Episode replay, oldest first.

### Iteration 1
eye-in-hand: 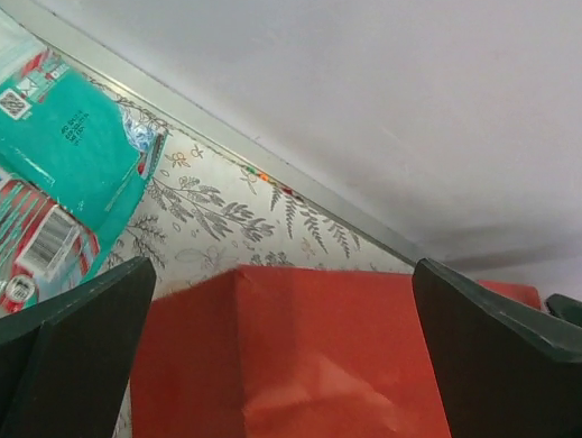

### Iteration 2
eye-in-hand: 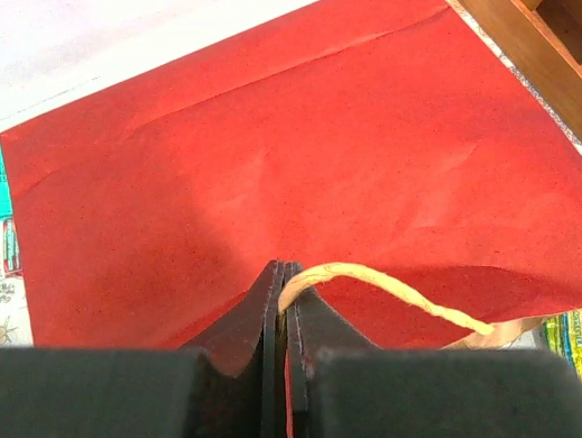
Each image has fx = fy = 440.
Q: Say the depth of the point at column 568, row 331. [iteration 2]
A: Roughly 34.5cm.
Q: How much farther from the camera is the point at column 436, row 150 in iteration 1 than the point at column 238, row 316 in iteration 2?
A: 25.5cm.
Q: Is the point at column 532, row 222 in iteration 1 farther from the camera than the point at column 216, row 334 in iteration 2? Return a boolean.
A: True
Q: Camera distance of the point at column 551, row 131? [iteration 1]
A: Roughly 31.0cm.
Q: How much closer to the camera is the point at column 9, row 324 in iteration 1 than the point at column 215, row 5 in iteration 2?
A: 33.5cm.
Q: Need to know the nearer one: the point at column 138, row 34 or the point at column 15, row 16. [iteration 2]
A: The point at column 15, row 16.
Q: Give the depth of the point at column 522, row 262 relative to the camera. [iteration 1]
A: Roughly 52.8cm.
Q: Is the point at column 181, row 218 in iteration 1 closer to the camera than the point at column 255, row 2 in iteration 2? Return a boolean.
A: True
